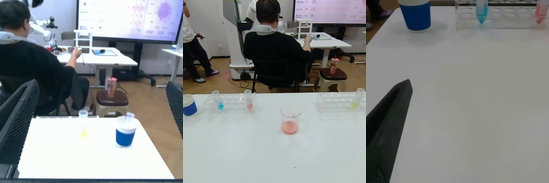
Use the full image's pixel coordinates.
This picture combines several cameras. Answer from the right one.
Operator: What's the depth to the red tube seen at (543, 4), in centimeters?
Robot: About 45.2 centimeters
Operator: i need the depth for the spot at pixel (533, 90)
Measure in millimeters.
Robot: About 322 millimeters
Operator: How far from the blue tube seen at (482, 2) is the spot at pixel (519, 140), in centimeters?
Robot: About 33.7 centimeters
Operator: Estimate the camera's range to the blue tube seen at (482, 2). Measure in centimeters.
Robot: About 45.5 centimeters
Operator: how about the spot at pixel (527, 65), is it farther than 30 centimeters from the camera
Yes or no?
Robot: Yes
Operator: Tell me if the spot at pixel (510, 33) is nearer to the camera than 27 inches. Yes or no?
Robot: Yes
